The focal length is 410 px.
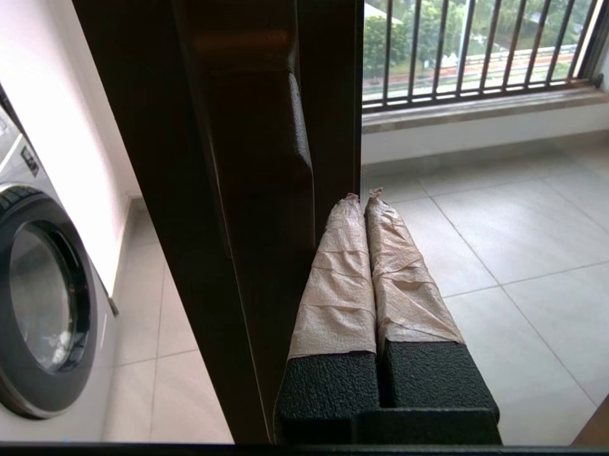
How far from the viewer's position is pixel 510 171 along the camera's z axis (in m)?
2.036

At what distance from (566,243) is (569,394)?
0.720 meters

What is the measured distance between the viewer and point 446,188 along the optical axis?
1.964 meters

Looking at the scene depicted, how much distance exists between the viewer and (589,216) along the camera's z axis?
1789mm

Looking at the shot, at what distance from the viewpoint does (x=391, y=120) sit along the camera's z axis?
2.072m

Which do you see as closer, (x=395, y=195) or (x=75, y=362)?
(x=75, y=362)

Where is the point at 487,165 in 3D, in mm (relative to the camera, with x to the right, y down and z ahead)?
(949, -323, 2086)

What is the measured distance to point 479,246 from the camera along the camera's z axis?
1669 mm

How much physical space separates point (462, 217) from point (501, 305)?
0.506 meters

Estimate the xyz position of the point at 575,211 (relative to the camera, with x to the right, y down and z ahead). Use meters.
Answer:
(1.238, -0.074, 1.811)

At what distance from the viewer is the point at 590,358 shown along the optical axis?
125.6 cm

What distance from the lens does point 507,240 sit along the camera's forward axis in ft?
5.531

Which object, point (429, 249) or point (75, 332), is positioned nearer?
point (75, 332)

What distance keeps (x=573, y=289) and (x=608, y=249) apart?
1.130 feet

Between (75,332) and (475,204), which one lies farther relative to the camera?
(475,204)

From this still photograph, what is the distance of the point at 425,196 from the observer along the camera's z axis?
75.70 inches

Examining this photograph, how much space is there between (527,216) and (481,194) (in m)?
0.228

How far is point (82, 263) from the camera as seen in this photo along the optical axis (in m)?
1.015

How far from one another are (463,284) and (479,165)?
838 mm

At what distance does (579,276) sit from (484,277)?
1.205 feet

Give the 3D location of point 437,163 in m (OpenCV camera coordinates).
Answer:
(0.691, -0.337, 2.106)
